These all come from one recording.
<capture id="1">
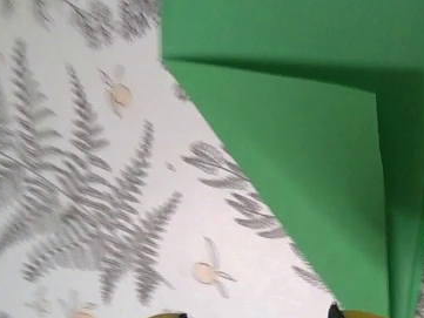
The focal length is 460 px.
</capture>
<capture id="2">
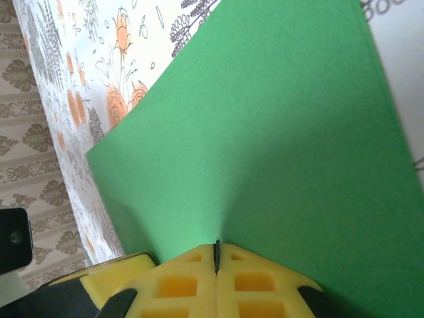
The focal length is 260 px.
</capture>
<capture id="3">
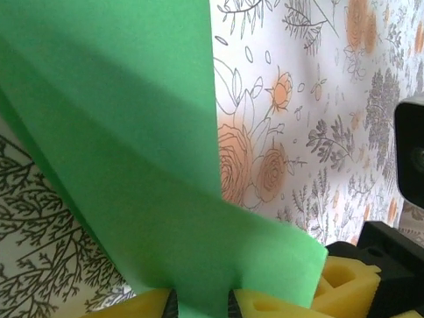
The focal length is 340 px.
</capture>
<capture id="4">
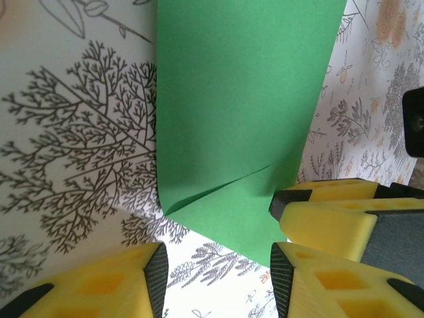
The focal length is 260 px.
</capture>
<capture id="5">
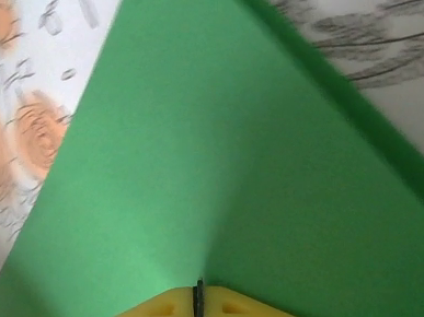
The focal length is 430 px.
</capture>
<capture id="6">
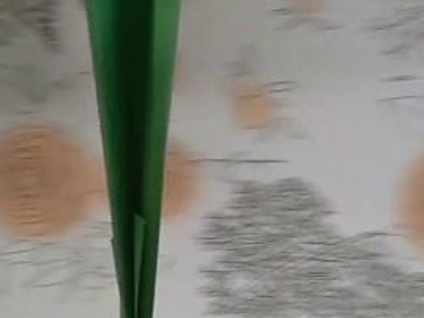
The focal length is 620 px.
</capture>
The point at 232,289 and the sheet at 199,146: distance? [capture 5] 0.031 m
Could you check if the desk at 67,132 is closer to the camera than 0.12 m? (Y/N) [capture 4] Y
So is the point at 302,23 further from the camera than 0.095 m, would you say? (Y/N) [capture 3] Y
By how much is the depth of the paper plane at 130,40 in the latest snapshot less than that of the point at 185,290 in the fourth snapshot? 0.042 m
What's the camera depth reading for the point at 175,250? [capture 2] 0.134 m
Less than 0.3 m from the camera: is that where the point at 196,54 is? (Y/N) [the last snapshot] Y
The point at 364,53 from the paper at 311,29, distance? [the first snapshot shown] 0.018 m
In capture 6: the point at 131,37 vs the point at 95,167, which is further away The point at 95,167
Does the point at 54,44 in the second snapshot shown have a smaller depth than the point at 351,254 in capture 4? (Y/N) N
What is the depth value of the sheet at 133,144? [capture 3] 0.086 m
